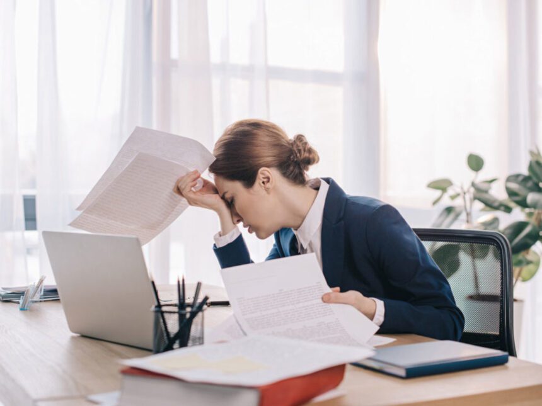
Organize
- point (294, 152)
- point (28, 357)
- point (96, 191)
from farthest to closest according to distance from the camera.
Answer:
1. point (294, 152)
2. point (96, 191)
3. point (28, 357)

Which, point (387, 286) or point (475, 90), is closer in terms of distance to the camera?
point (387, 286)

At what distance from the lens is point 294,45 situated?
3.04 m

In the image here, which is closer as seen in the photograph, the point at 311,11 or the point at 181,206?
the point at 181,206

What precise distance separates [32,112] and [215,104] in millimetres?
728

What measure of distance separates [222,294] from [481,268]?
602mm

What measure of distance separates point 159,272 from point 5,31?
42.7 inches

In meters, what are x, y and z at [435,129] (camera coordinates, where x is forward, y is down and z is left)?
(3.35, -0.36, -0.80)

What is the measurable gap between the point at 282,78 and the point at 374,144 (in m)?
0.56

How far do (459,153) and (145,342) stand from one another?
2.67 meters

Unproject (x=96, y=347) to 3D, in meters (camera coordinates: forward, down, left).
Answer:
(1.05, 0.22, 0.27)

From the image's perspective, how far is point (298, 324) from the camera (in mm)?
954

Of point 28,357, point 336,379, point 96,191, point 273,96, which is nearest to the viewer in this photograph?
point 336,379

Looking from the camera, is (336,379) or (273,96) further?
(273,96)

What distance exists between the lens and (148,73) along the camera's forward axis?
280 centimetres

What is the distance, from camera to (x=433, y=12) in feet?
10.9

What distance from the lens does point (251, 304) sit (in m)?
0.95

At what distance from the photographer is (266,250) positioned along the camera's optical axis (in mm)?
2984

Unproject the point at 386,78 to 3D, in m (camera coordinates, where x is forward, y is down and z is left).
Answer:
(3.24, -0.59, -0.55)

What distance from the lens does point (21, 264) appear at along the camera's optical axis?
2555 mm

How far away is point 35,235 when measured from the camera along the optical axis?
2.60 m

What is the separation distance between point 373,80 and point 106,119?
127 centimetres

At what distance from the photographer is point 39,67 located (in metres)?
2.55
